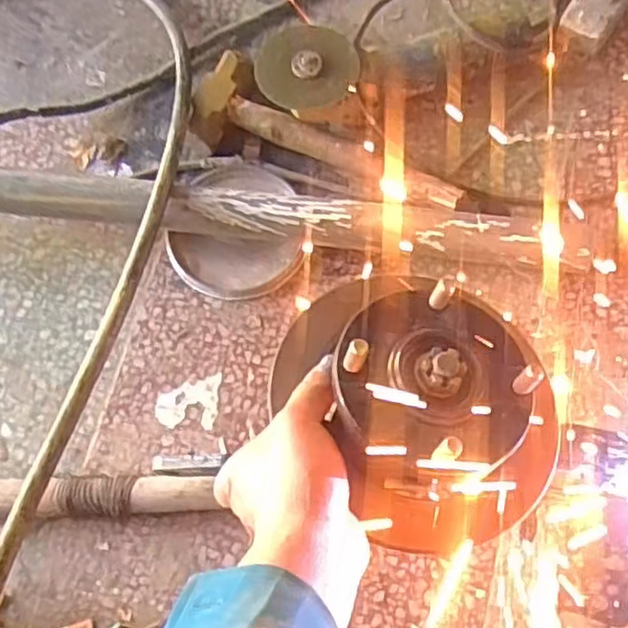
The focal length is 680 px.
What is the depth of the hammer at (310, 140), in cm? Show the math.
Edges: (219, 64), (455, 209)
Physical size across the line of sight ≈ 29.8 cm
Apparent size = √((455 − 219)² + (209 − 64)²) = 277 px
Depth = focal length × physical size ÷ apparent size = 680 × 29.8 ÷ 277 = 73.2 cm
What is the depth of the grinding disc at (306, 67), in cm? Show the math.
Edges: (253, 67), (360, 67)
Physical size across the line of sight ≈ 10.7 cm
Apparent size = 360 − 253 = 107 px
Depth = focal length × physical size ÷ apparent size = 680 × 10.7 ÷ 107 = 68.0 cm
